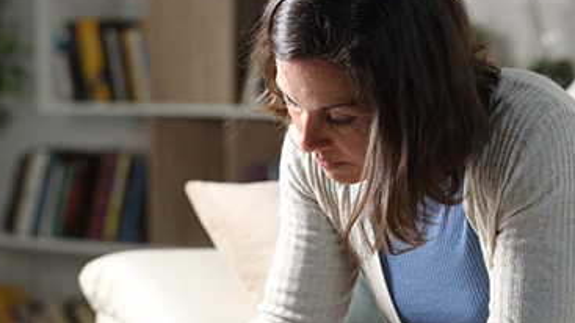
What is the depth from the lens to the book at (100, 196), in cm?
421.5
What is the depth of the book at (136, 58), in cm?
414.5
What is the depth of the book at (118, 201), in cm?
418.0
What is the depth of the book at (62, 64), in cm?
428.1
